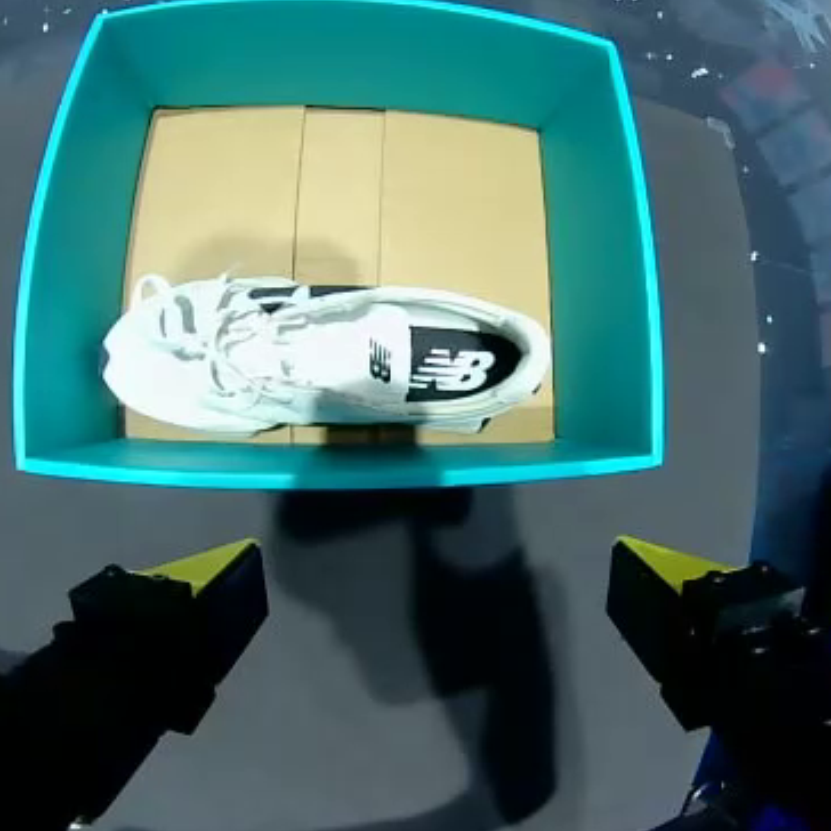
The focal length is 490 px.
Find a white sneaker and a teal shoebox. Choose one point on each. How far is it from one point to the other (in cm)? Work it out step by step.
White sneaker: pixel (236, 357), depth ≈ 26.1 cm
Teal shoebox: pixel (247, 49), depth ≈ 27.5 cm
Offset across the image ≈ 22.9 cm
Depth offset = 27.5 - 26.1 = 1.4 cm
Distance = √(offset across the image² + depth offset²) = √(22.9² + 1.4²) = 22.9 cm
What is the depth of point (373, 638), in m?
0.357
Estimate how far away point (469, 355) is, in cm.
33.0
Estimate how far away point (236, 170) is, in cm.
34.6
